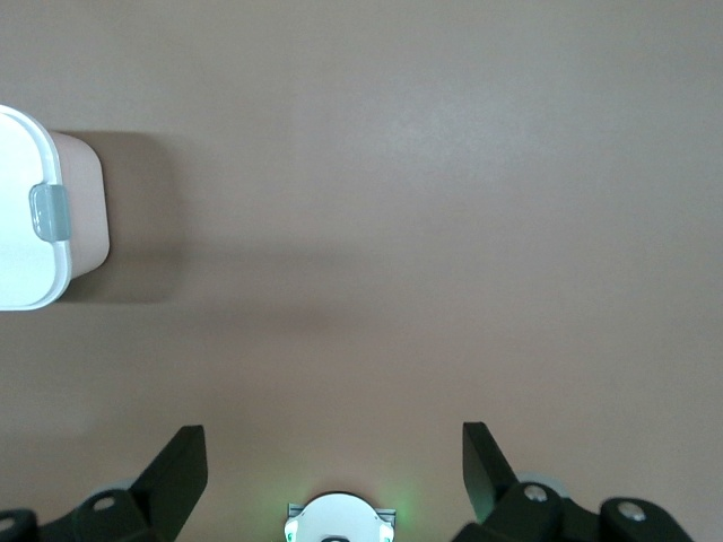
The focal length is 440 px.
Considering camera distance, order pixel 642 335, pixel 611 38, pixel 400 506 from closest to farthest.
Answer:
1. pixel 611 38
2. pixel 642 335
3. pixel 400 506

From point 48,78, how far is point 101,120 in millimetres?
88

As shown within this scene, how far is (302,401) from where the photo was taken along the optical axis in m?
0.713

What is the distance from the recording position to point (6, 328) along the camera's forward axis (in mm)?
693

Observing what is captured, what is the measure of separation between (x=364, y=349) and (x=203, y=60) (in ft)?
1.578

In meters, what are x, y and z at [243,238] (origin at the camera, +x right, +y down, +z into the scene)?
(-0.181, -0.051, 0.657)

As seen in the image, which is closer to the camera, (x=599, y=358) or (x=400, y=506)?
(x=599, y=358)

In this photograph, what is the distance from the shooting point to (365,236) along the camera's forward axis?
65.3cm

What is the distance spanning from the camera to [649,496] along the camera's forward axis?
0.738 m

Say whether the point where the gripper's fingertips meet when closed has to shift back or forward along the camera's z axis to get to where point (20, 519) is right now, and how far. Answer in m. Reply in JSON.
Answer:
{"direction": "back", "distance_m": 0.067}

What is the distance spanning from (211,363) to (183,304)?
0.105 m

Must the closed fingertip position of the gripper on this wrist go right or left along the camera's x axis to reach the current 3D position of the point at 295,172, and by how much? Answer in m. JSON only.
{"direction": "left", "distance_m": 0.089}

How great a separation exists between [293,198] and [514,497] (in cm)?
58.0

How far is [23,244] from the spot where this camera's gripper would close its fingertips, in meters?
0.520

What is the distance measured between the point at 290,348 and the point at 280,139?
31.8 centimetres

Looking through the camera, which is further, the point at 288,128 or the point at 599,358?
the point at 599,358

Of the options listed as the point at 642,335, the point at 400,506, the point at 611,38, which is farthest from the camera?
the point at 400,506

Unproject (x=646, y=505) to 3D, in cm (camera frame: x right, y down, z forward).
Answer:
(6.2, 5.1, 9.5)

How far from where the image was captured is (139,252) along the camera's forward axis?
2.179ft

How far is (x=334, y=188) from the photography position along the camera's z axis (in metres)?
0.639

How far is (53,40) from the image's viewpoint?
1.972 feet

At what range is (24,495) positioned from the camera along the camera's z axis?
75.9 centimetres

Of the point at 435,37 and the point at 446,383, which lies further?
the point at 446,383

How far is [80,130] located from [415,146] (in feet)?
1.584

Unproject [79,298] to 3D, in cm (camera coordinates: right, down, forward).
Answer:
(-44.7, 4.1, 68.2)

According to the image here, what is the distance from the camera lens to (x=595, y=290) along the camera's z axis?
2.180ft

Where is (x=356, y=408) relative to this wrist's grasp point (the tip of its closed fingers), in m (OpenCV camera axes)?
(-0.002, 0.161, 0.549)
